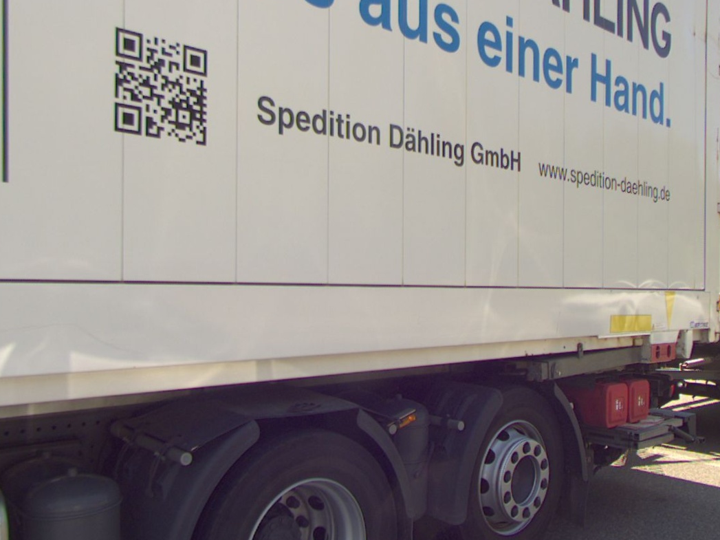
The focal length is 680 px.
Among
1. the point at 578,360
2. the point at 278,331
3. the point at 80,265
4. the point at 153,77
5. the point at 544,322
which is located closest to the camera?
the point at 80,265

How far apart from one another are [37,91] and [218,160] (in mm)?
604

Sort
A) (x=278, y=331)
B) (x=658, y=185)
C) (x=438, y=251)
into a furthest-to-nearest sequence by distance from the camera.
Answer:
(x=658, y=185) > (x=438, y=251) > (x=278, y=331)

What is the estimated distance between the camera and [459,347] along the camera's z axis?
10.7ft

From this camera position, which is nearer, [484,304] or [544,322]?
[484,304]

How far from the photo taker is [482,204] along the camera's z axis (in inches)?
129

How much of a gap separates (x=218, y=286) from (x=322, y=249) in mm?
481

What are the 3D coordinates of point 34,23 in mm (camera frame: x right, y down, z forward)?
(-938, -683, 1993)

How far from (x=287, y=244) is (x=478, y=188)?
1.16 m

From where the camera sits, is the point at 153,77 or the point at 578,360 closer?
the point at 153,77

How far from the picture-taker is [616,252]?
4.04 meters

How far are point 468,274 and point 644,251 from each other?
1.69 meters

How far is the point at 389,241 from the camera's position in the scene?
2.88 m

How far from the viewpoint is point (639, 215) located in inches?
166

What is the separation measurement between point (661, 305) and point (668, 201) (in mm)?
658

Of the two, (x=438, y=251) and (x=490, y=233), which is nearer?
(x=438, y=251)

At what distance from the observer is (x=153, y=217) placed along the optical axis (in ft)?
7.28

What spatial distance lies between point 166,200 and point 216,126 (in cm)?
33

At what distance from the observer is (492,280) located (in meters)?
3.31

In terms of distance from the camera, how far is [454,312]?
3.15 m

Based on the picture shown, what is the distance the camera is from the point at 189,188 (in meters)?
2.32

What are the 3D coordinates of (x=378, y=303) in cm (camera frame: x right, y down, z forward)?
(8, 13, 285)

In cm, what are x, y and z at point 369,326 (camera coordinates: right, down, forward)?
(4, 23, 282)
